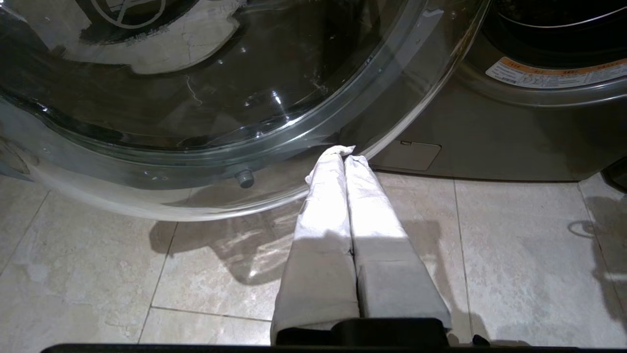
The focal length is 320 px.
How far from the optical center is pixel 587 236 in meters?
0.76

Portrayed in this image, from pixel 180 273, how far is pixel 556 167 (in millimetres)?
916

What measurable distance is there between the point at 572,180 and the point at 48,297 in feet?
4.19

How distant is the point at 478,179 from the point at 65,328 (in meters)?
1.00

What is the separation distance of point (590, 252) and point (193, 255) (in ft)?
3.06

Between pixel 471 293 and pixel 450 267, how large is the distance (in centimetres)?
6.8

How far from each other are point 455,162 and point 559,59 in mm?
286

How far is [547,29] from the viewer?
56.2 cm

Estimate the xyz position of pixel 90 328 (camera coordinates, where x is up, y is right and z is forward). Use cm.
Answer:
(-29.9, -45.1, 64.2)

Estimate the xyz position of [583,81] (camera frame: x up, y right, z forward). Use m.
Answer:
(0.178, 0.485, 0.559)

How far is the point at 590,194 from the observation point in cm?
82.2

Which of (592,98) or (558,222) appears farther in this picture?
(558,222)

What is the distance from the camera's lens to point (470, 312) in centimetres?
67.4

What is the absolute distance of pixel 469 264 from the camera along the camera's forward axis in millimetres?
724

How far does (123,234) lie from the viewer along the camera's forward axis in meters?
0.74

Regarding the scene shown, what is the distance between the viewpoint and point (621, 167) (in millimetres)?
792

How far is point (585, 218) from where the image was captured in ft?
2.58

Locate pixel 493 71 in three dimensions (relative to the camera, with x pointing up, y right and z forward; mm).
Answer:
(193, 319, 555)

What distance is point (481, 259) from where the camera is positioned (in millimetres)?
731

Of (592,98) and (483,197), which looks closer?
(592,98)
